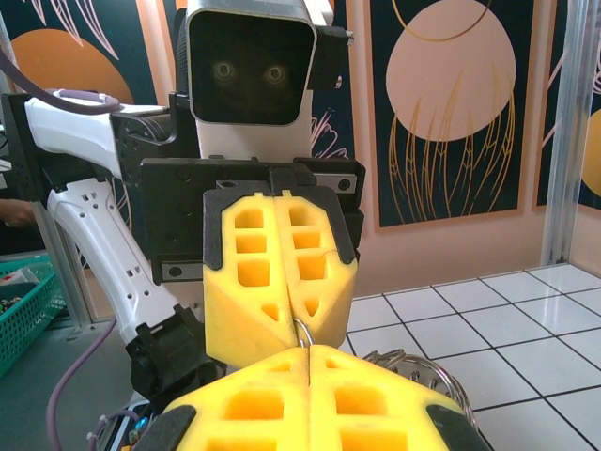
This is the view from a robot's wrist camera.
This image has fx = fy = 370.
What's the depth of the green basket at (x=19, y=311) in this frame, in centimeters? about 63.7cm
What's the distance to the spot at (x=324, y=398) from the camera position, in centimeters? about 6.6cm
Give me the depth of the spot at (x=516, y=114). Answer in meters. about 0.733m
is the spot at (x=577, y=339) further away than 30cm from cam yes
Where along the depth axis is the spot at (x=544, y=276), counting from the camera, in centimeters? about 72.6cm
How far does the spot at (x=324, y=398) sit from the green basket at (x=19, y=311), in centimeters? about 76.2cm
